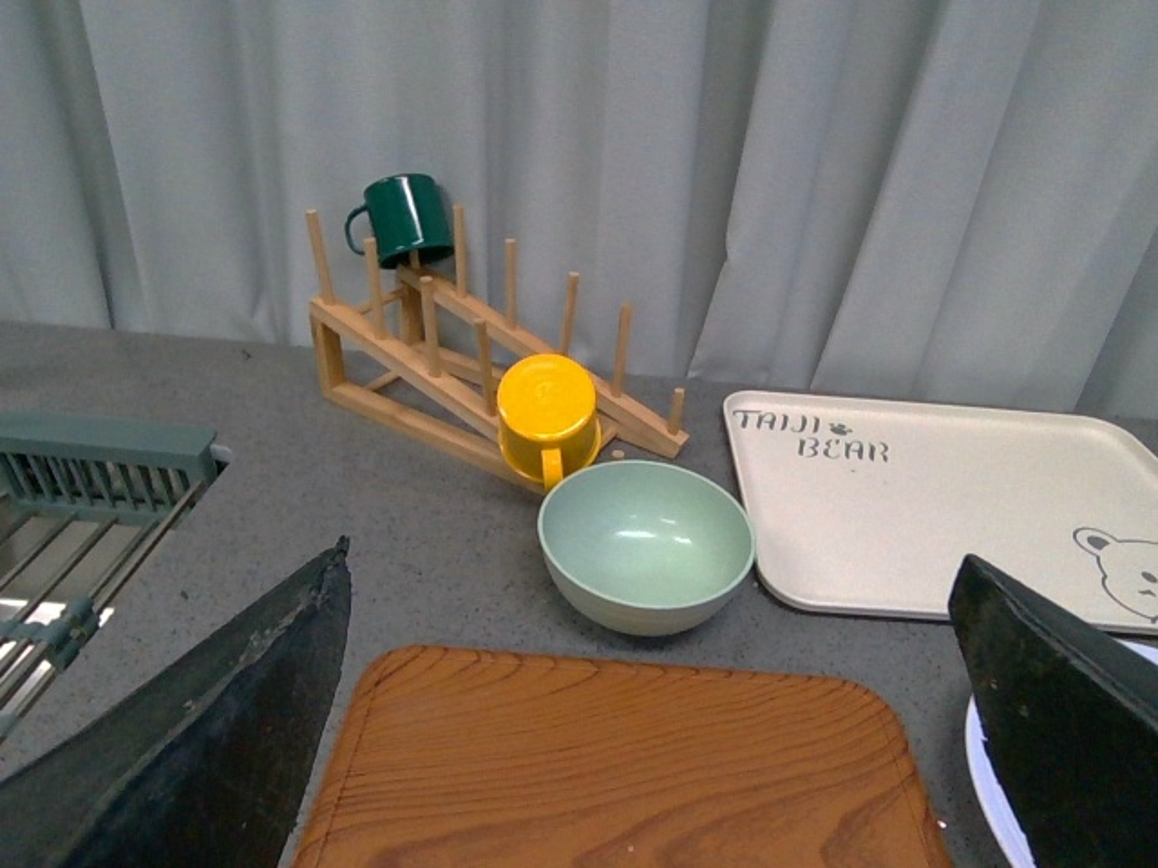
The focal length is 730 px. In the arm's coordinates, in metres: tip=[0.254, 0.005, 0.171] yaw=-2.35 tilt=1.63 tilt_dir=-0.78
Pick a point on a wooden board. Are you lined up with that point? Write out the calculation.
Wooden board: at (616, 758)
Going straight down, the gripper lands: below the image
Error right in the image ≈ 0.017 m
Error up in the image ≈ 0.179 m
Image right, in the arm's axes = (cos(yaw), sin(yaw)) = (cos(-2.35), sin(-2.35)) = (-0.703, -0.711)
Image up, in the arm's axes = (-sin(yaw), cos(yaw)) = (0.711, -0.703)
Move = error right × image right + error up × image up = 0.017 × (-0.703, -0.711) + 0.179 × (0.711, -0.703) = (0.115, -0.138) m
New position = tip + move = (0.254, 0.005) + (0.115, -0.138) = (0.369, -0.133) m
Distance to move = √(0.115² + (-0.138)²) = 0.180 m
Lined up (within 0.02 m)? 0.180 ≥ 0.02, so no
